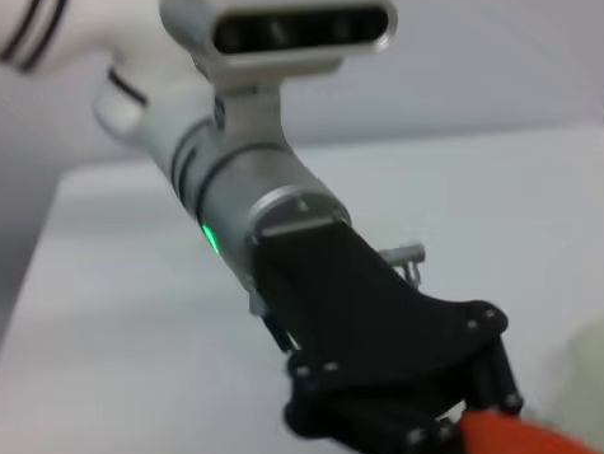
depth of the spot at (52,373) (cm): 53
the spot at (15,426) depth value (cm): 49
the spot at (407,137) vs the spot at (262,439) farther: spot at (407,137)
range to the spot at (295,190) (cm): 34
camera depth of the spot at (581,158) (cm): 78
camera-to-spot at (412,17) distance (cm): 79
